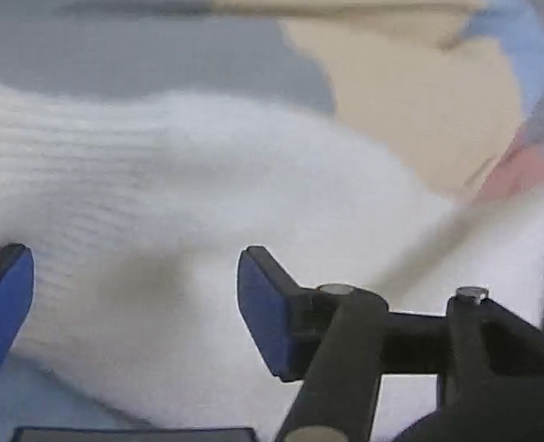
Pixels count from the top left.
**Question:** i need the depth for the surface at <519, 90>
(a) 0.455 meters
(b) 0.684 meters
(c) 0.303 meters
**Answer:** (a) 0.455 meters

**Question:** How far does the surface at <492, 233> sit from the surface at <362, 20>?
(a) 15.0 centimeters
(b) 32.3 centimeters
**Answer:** (a) 15.0 centimeters

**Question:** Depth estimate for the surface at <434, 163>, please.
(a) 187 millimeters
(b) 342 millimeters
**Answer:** (b) 342 millimeters

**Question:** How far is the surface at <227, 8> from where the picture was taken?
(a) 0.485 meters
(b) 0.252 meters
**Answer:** (b) 0.252 meters

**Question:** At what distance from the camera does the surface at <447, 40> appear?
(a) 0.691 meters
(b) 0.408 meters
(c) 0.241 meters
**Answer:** (b) 0.408 meters

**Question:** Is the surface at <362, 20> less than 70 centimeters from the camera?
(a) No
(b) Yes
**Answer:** (b) Yes

